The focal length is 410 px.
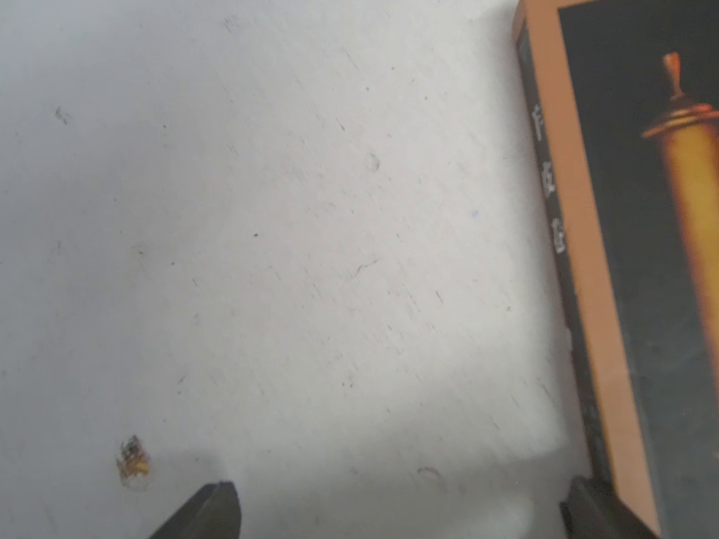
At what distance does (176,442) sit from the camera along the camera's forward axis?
10.8 centimetres

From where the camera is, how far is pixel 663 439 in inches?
3.75

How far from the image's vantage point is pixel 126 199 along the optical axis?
0.383ft

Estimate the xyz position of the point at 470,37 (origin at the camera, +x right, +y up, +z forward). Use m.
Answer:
(0.032, 0.062, 0.115)

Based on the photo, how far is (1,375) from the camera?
114 millimetres

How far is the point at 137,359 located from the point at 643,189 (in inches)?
5.31

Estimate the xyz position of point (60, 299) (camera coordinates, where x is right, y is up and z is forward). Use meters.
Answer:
(-0.084, -0.008, 0.115)

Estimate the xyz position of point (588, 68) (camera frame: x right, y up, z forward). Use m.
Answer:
(0.058, 0.048, 0.104)

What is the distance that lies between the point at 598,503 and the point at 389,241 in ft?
0.223

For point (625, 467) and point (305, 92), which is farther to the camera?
point (305, 92)

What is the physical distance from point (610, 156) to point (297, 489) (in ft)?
0.357

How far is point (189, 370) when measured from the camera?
110 millimetres

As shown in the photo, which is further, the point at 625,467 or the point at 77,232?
the point at 77,232

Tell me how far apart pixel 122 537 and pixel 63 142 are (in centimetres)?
10.4

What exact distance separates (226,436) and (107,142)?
0.086m

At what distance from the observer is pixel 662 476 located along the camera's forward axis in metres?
0.095

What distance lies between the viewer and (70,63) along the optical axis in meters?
0.123

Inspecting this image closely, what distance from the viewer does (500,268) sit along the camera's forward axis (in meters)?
0.107

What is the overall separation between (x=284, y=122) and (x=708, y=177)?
0.353 feet

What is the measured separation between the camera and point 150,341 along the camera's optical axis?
0.112m
